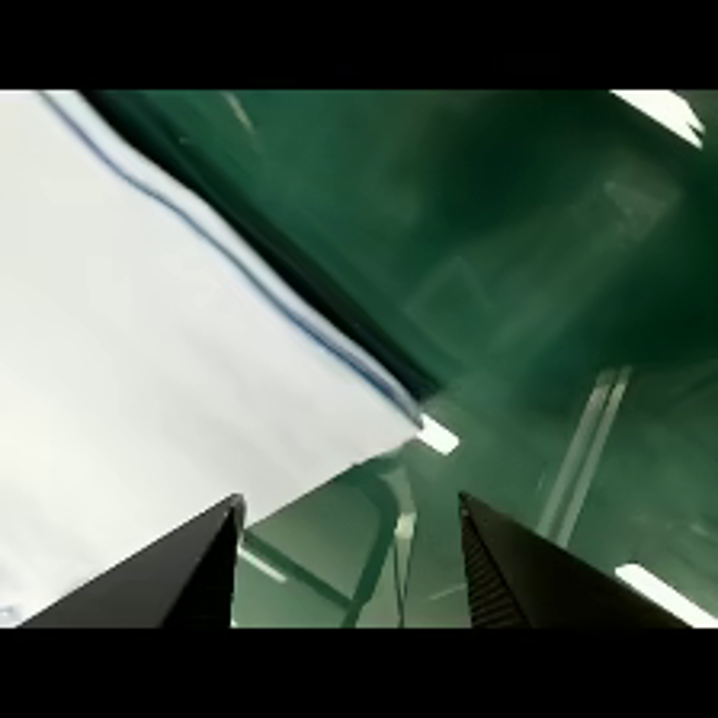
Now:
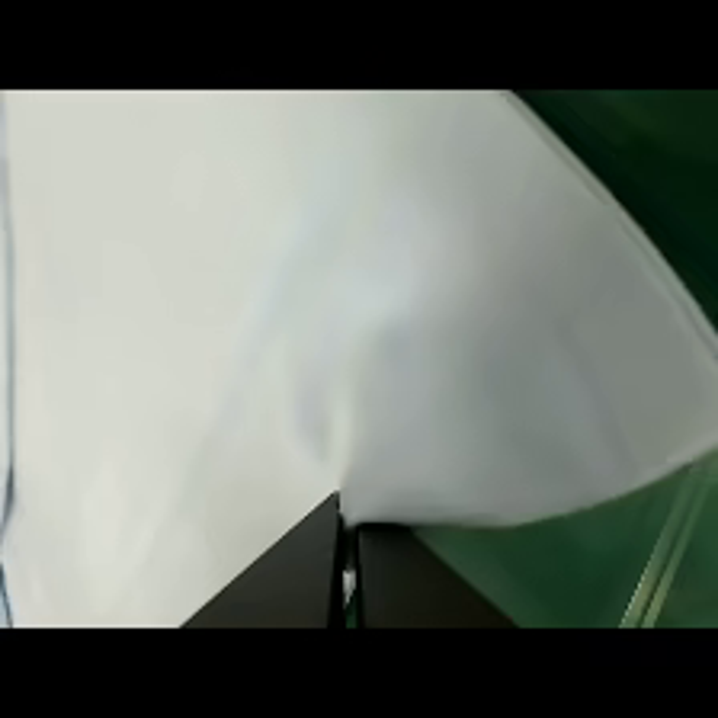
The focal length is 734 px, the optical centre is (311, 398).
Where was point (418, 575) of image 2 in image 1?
on the gripper
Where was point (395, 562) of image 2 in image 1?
on the gripper
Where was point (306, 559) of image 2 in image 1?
on the gripper
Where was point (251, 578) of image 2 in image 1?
on the gripper
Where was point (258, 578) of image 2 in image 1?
on the gripper
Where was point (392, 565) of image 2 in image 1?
on the gripper
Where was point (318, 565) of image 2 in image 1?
on the gripper
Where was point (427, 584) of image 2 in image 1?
on the gripper
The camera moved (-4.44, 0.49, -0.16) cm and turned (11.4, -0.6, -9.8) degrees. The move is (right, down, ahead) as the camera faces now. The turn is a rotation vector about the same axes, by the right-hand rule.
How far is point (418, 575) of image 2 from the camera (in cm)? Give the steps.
Same point in image 1: it moves with the camera, so can't triangulate
Depth by eye ~ 14.5 cm
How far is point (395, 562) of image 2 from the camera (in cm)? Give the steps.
Same point in image 1: it moves with the camera, so can't triangulate
Depth by eye ~ 15.2 cm
